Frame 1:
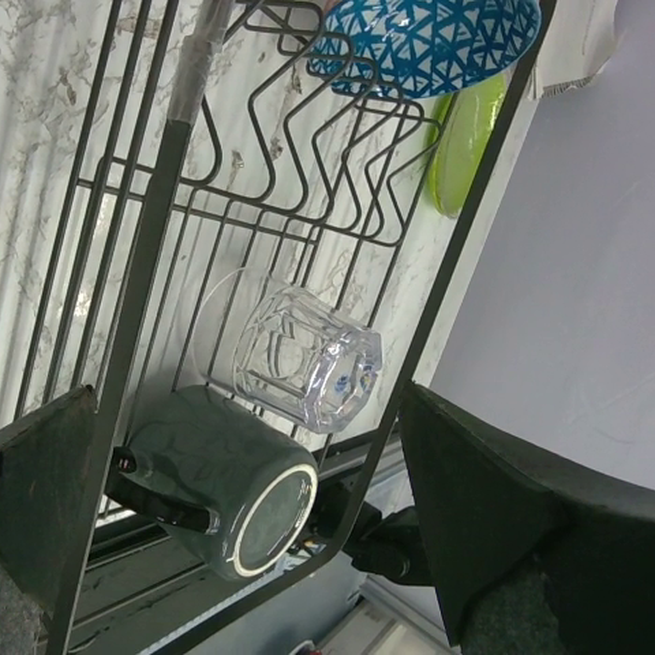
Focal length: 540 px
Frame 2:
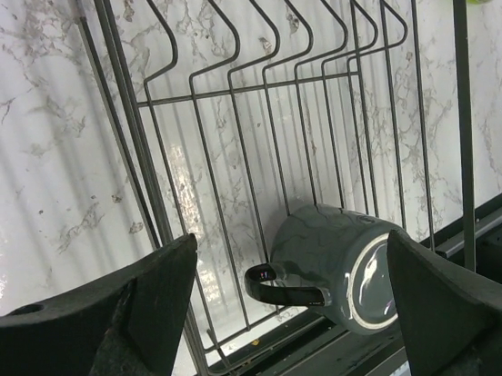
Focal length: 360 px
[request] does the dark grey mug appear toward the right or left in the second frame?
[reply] Right.
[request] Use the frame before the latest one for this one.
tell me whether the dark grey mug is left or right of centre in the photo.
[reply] Left.
